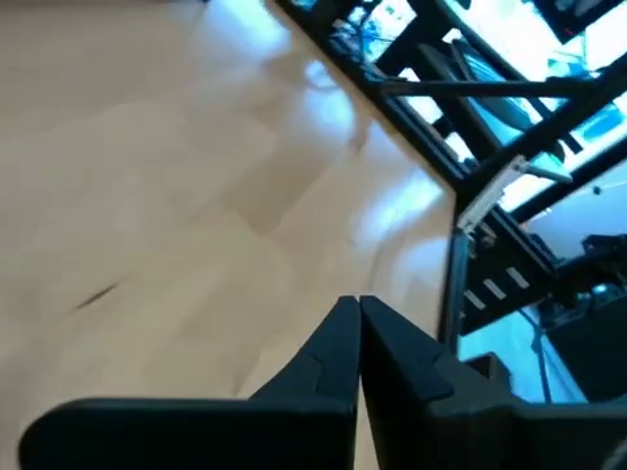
What distance separates the point at x=474, y=363 from the camera?
About 13.6 inches.
What is the distance between the camera and the point at x=596, y=28?
About 43.4 inches.
what is distance of the point at x=289, y=246 to the camera
About 13.5 inches.
The point at x=0, y=400 and the point at x=418, y=20: which is further from the camera?
The point at x=418, y=20.
the depth at the point at x=58, y=372?
About 7.5 inches.
From the viewpoint of this shot, is the point at x=563, y=120 under 11 inches away?
No.
